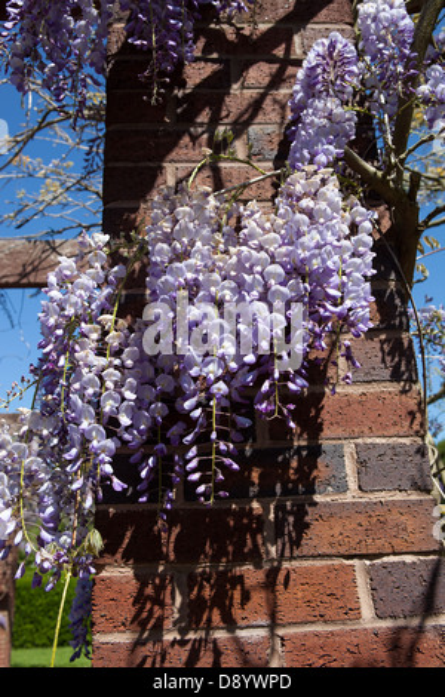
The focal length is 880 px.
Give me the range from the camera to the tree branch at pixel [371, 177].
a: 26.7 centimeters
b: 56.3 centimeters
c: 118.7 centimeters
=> c
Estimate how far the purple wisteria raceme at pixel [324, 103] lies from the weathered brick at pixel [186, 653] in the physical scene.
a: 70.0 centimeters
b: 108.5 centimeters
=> a
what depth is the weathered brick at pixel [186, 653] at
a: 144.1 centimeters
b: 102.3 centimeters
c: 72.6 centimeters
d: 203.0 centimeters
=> b
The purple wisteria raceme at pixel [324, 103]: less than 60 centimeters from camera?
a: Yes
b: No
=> b
